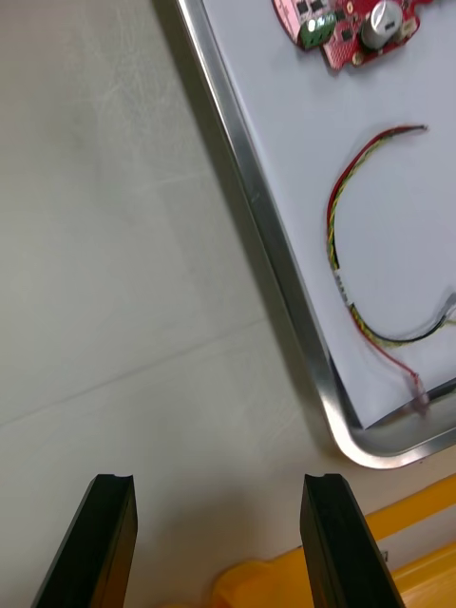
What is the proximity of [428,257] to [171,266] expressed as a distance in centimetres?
16.4

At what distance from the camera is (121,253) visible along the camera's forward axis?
213 mm

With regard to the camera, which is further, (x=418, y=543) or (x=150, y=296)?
(x=418, y=543)

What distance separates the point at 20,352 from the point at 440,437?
0.269 meters

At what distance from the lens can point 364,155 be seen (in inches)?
8.78

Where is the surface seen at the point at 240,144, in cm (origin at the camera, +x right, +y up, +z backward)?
(1.2, 8.8, -20.7)

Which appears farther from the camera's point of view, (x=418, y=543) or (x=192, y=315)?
(x=418, y=543)

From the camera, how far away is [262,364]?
0.234m

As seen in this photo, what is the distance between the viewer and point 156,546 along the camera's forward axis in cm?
23.9

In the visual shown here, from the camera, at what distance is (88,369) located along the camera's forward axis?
0.720 ft

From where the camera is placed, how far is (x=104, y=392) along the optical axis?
8.78 inches

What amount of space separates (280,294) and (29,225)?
145 mm

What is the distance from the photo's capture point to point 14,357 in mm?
213

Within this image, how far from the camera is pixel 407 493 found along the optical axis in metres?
0.263

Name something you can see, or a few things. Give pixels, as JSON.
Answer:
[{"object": "red-and-yellow cable", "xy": [331, 228]}]

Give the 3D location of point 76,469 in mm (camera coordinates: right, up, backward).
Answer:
(-88, -102, -227)

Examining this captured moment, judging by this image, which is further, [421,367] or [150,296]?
[421,367]

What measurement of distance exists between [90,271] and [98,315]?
26 mm
